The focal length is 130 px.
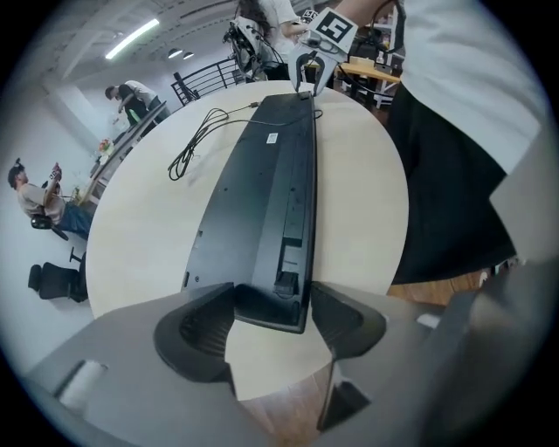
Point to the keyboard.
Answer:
(271, 183)

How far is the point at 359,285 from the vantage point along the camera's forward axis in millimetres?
113
